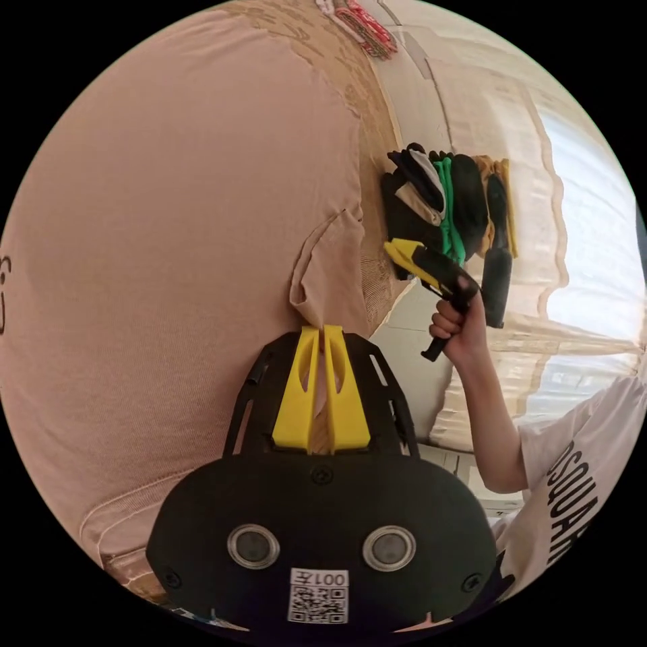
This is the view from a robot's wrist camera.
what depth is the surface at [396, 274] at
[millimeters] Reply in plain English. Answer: Roughly 668 millimetres.
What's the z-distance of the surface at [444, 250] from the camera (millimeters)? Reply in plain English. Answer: It's 567 millimetres away.
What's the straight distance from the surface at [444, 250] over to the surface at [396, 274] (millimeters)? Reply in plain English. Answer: 201 millimetres
